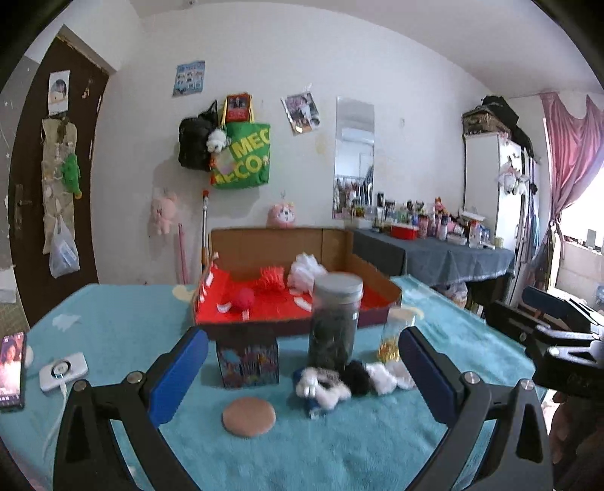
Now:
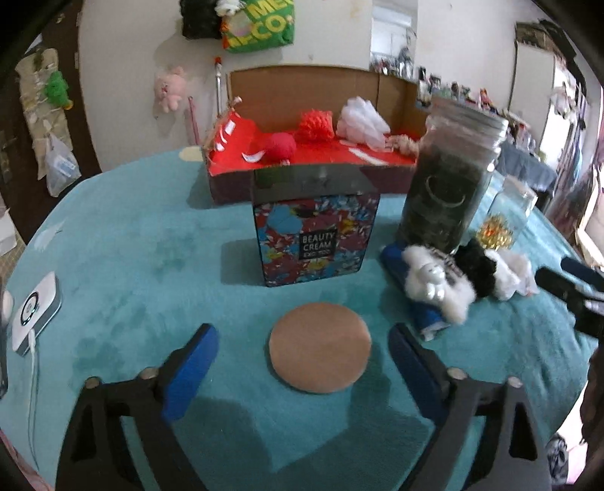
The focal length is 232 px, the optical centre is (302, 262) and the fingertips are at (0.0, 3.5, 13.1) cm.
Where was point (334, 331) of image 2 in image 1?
[256, 411]
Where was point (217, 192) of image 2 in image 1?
[199, 329]
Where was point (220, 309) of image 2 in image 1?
[199, 397]
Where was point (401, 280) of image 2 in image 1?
[295, 387]
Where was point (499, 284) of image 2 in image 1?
[377, 384]
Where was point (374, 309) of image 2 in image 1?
[282, 402]
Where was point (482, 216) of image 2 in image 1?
[379, 340]
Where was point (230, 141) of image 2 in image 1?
[209, 292]
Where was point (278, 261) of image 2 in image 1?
[230, 376]
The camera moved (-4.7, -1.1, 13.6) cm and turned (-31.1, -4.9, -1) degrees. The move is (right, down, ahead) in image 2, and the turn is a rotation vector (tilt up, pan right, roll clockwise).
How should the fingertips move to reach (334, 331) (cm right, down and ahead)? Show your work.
Match in image 1: (256, 411)
Lens distortion: too large to triangulate
Depth ≈ 12.1 cm
Right of the camera = (x - centre x) * depth / focal length = (334 - 302) * 12.1 / 232 = 1.7 cm
Down from the camera = (y - centre y) * depth / focal length = (331 - 262) * 12.1 / 232 = 3.6 cm
From the fingertips = (right, down, depth) - fingertips = (1.7, 3.6, 12.1) - (0.0, 3.5, 13.1) = (1.7, 0.1, -1.0) cm
If I closed now, would that point be between the fingertips? yes
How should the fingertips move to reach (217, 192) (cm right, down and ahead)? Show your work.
Match in image 1: (199, 329)
Lens distortion: too large to triangulate
Depth ≈ 20.2 cm
Right of the camera ≈ -8.0 cm
Down from the camera ≈ -6.6 cm
From the fingertips = (right, down, depth) - fingertips = (-8.0, -6.6, 20.2) - (0.0, 3.5, 13.1) = (-8.0, -10.1, 7.1) cm
If I closed now, would that point be between the fingertips? no
